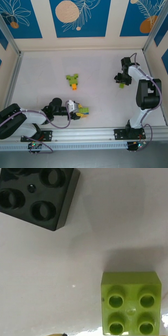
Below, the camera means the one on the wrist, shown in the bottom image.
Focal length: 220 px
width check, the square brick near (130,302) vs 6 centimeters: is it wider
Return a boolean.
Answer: false
